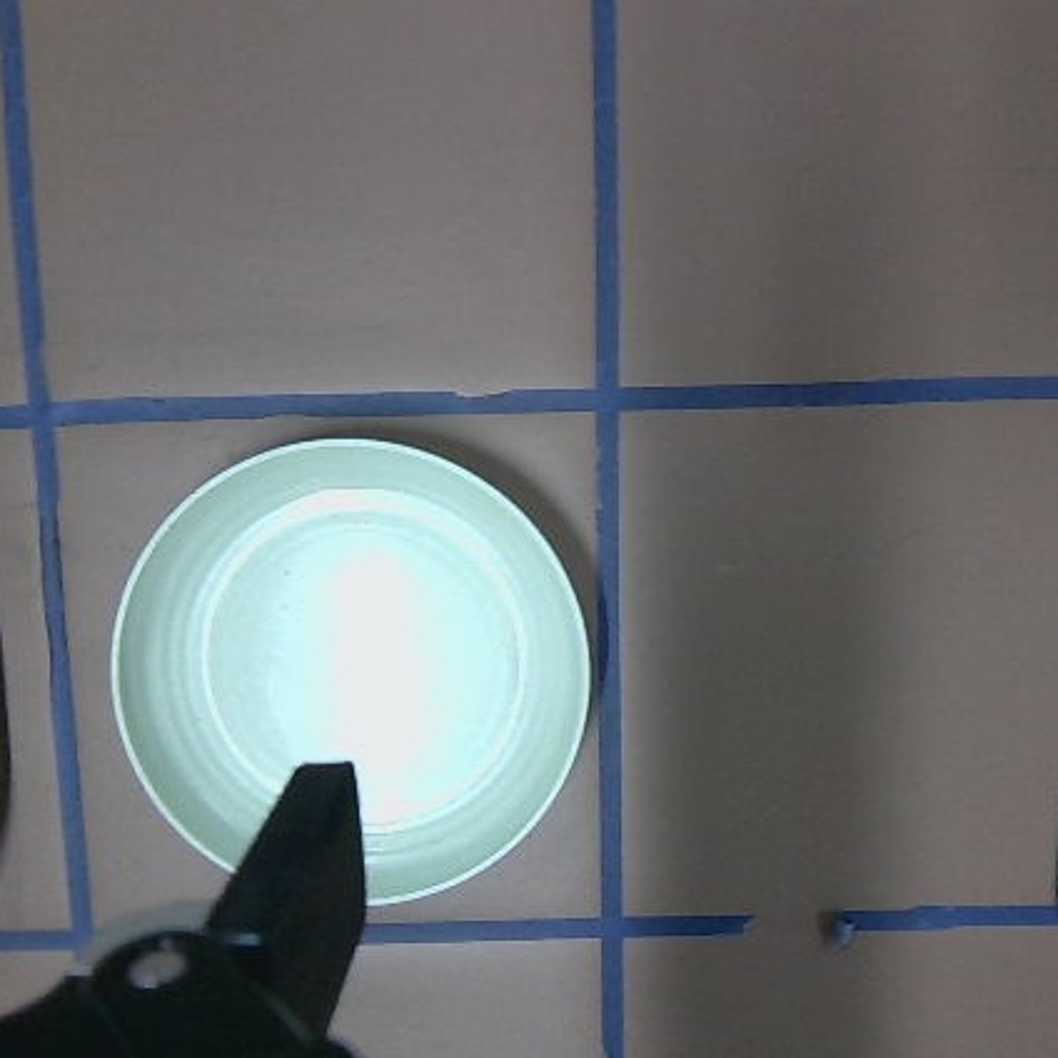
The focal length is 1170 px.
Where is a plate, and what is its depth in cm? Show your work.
Position in the image: (350, 602)
Edges: (121, 609), (585, 721)
Apparent span = sqrt((585 - 121)^2 + (721 - 609)^2) = 477 px
Actual span ≈ 20.0 cm
Distance from the camera = focal length * actual span / apparent span = 1170 * 20.0 / 477 = 49.1 cm
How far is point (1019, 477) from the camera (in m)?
0.509
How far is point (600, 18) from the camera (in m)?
0.477
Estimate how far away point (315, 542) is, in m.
0.495
